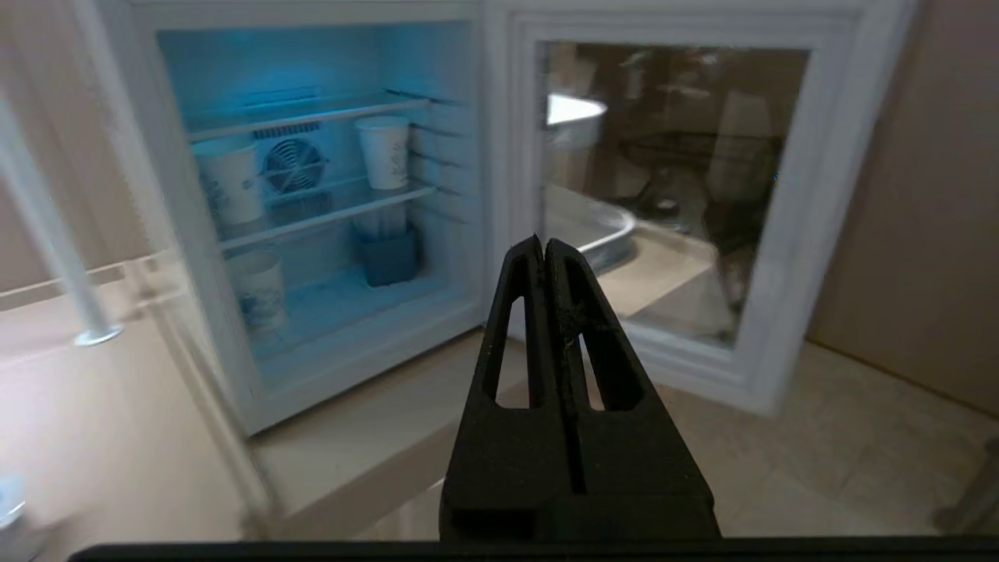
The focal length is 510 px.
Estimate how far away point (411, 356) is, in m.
0.68
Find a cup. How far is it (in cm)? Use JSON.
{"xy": [383, 129], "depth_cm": 66.7}
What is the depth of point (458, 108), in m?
0.62
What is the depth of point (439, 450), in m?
0.61
